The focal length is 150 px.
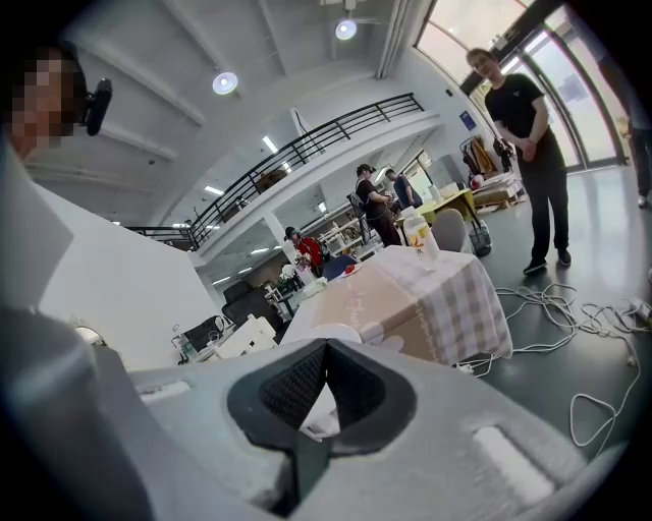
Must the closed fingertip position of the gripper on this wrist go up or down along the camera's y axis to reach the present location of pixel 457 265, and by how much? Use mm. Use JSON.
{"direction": "up", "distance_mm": 42}

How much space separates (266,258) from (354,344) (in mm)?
5601

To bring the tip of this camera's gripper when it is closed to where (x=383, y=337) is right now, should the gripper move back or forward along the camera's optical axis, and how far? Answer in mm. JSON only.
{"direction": "forward", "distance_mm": 238}

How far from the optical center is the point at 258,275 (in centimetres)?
529.1

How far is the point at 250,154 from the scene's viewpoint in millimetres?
3807

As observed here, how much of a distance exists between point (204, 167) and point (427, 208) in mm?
5427

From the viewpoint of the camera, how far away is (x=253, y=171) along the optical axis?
3.36m

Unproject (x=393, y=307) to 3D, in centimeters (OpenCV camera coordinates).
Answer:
(16.9, 11.9, 36.4)

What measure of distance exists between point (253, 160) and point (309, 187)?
2491 millimetres

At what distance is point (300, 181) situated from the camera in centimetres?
320.0

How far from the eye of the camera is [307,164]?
309.5 cm

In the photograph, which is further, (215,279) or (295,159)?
(215,279)

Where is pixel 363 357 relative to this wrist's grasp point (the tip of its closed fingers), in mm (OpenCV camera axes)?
(27, 0, -31)

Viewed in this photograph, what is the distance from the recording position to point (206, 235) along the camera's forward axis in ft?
11.57

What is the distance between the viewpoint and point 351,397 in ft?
0.24

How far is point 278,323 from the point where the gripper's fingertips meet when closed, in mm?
1734

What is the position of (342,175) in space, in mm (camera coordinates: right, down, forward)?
(406, -2225, 3678)

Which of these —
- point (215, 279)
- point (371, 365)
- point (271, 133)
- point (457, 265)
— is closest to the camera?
point (371, 365)

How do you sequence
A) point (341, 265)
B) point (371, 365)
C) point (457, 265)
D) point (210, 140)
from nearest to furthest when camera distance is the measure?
point (371, 365) < point (457, 265) < point (341, 265) < point (210, 140)

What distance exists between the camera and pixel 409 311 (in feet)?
1.10

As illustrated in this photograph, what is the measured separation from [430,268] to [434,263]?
0.063ft

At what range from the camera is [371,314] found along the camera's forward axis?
39.5 cm

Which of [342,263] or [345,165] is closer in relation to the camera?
[342,263]

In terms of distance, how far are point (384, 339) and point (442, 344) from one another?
0.19m

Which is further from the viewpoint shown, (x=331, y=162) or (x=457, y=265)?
(x=331, y=162)

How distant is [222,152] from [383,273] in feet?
16.89

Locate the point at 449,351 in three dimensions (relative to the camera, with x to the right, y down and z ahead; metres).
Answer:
(0.366, 0.271, 0.347)
